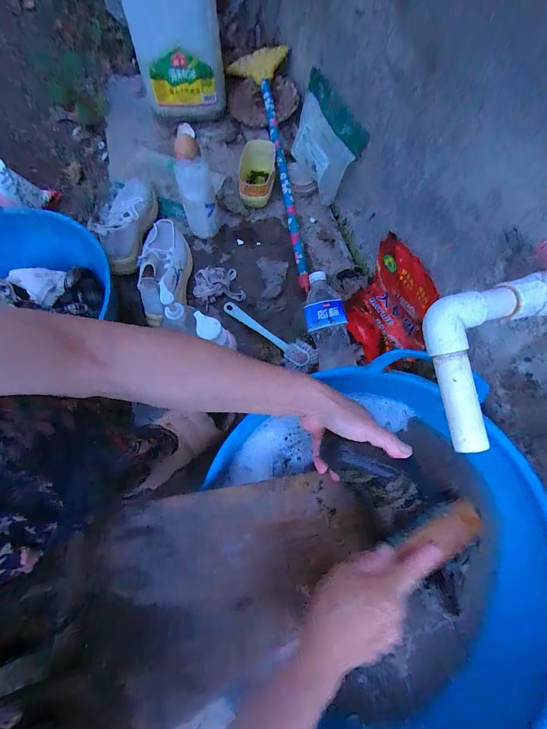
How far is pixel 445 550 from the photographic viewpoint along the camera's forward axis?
12.20 inches

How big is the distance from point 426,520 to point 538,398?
7.89 inches

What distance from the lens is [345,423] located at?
0.30 m

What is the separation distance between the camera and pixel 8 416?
16.5 centimetres

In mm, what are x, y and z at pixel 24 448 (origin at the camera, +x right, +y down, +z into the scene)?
(-137, 46, 166)

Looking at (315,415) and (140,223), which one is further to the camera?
(140,223)

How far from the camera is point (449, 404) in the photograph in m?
0.24

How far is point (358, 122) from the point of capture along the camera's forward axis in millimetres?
576

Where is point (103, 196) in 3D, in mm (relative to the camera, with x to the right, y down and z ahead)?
(-422, -419, 748)

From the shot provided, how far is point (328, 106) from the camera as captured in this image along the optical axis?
24.61 inches

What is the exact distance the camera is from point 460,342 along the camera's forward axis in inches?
9.32

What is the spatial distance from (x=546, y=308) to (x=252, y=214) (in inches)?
24.10

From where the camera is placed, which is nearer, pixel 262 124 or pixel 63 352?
pixel 63 352

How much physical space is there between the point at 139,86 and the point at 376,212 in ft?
2.78

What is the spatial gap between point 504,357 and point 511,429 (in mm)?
99

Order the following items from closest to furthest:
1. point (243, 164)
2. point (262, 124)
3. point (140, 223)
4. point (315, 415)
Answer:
point (315, 415) < point (140, 223) < point (243, 164) < point (262, 124)

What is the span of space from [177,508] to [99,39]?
1276 mm

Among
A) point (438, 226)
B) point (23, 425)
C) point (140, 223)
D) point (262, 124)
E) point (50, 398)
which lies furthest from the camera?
point (262, 124)

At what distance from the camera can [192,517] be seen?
29.7cm

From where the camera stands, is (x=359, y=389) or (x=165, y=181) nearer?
(x=359, y=389)

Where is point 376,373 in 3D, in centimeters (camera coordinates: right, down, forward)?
(13.4, 1.2, 39.1)

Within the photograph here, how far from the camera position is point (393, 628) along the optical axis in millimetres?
259

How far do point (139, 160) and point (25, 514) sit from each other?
0.86 meters
